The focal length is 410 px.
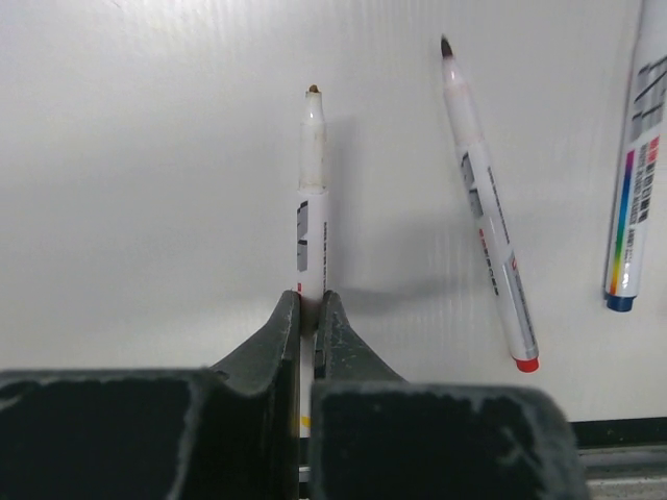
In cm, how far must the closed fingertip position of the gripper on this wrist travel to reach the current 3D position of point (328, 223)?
3.0

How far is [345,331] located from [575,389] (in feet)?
0.457

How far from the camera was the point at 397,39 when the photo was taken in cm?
13.5

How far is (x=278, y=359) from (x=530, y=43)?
0.430 ft

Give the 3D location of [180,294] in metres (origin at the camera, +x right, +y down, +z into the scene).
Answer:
(-0.061, 0.017, 0.163)

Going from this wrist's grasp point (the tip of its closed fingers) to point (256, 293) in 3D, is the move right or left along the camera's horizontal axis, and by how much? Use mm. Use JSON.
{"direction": "left", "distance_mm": 31}

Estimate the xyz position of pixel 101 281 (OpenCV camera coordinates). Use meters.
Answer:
(-0.092, 0.012, 0.161)

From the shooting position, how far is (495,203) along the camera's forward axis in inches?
5.79

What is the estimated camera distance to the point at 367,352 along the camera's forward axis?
0.091 metres

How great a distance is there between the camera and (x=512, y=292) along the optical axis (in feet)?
0.521

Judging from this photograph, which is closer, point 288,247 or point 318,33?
point 318,33

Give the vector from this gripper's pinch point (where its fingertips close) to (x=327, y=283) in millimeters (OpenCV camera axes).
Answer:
(-3, -6, 13)

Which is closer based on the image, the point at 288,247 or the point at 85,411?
the point at 85,411

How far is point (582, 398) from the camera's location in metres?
0.184

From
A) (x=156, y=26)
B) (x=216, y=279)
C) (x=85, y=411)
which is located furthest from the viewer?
(x=216, y=279)

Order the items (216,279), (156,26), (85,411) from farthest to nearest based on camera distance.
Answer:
1. (216,279)
2. (156,26)
3. (85,411)

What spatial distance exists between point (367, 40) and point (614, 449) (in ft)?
0.716

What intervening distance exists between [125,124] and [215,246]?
53 mm

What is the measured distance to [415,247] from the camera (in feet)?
0.520

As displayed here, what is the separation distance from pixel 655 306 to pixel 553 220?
6.3cm

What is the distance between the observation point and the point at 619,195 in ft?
0.494

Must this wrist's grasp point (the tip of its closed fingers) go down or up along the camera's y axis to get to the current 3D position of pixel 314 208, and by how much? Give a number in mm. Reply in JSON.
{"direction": "up", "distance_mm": 32}

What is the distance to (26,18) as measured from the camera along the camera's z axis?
131 mm

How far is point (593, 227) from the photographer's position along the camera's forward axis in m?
0.157

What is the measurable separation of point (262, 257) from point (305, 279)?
0.116 ft

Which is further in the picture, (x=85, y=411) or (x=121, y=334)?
(x=121, y=334)

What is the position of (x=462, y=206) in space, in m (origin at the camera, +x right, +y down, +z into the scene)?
(0.049, -0.017, 0.153)
